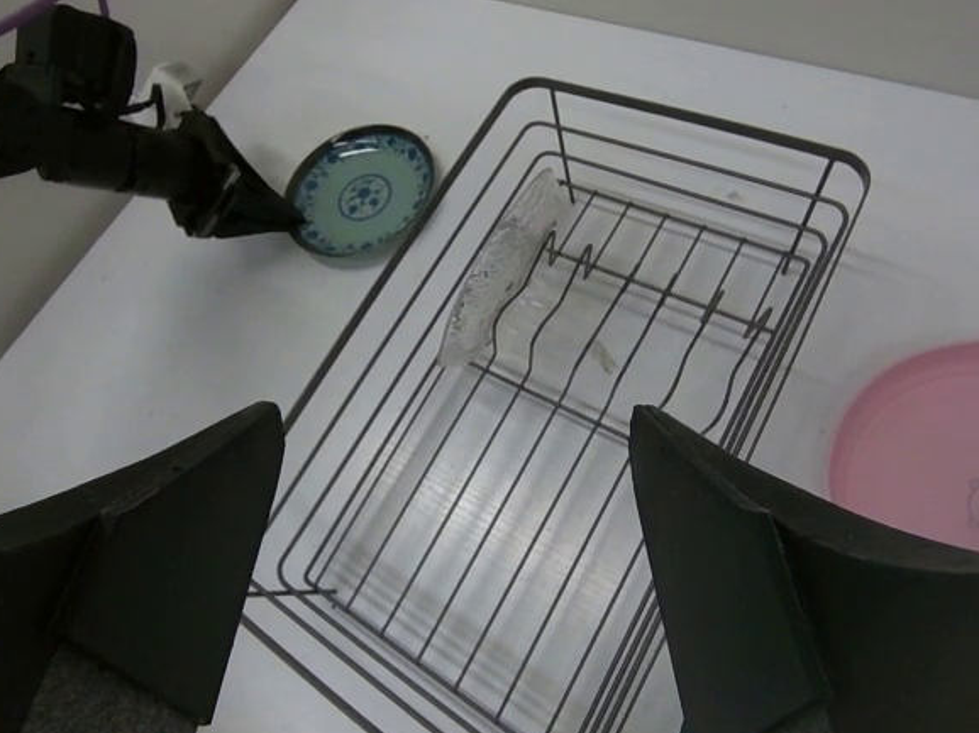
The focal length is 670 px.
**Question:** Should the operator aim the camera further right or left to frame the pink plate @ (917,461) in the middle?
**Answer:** right

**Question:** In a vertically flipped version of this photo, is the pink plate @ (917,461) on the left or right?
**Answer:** right

